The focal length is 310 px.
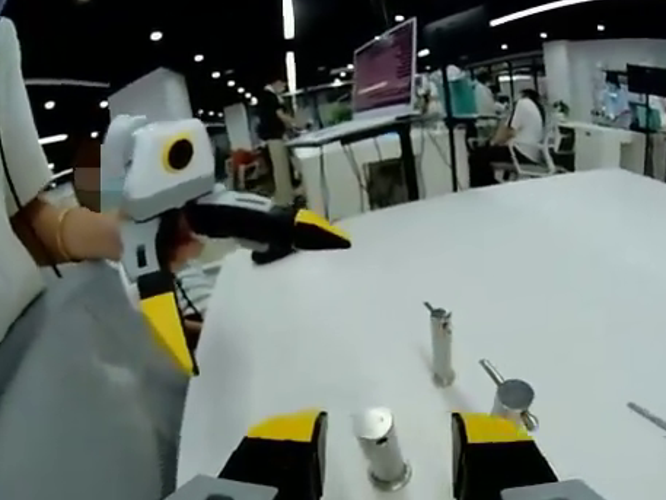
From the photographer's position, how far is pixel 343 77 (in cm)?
502.3

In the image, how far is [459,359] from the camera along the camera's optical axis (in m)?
0.219

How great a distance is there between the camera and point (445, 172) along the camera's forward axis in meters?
1.982

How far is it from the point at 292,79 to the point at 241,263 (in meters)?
5.529

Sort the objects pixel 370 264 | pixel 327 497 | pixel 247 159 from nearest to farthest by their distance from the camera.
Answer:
pixel 327 497, pixel 370 264, pixel 247 159

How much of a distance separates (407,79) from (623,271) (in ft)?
1.906

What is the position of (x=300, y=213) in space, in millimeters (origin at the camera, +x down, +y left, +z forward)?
(-29, 26, 247)

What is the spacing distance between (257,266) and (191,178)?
28.2cm

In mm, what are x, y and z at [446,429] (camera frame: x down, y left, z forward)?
(117, -71, 167)

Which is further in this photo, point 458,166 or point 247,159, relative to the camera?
point 247,159

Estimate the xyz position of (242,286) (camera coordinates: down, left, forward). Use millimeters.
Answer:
(50, 130, 427)

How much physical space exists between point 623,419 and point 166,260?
364 mm

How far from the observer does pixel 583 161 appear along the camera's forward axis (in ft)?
7.784

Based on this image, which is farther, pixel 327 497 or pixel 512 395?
pixel 327 497

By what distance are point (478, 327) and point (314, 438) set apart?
0.212 m

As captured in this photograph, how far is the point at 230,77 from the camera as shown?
4.936 metres

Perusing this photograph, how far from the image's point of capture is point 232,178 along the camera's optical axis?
196.50 inches

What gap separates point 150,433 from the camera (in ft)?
0.683

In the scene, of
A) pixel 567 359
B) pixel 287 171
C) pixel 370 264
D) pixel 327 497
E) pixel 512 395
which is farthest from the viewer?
pixel 287 171

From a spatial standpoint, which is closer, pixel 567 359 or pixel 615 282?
pixel 567 359

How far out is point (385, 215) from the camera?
1.864 ft

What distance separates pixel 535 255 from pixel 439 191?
182.6 centimetres

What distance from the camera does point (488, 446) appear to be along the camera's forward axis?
7.0 cm
